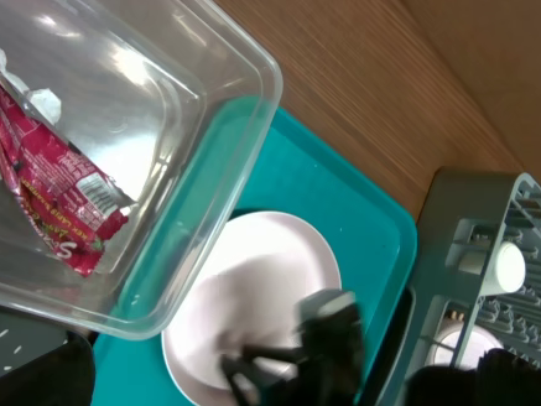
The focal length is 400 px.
the red wrapper at (37, 183) horizontal side vs hand - left
fingers to the red wrapper at (37, 183) forward along the gripper's pointing direction - 6.1 inches
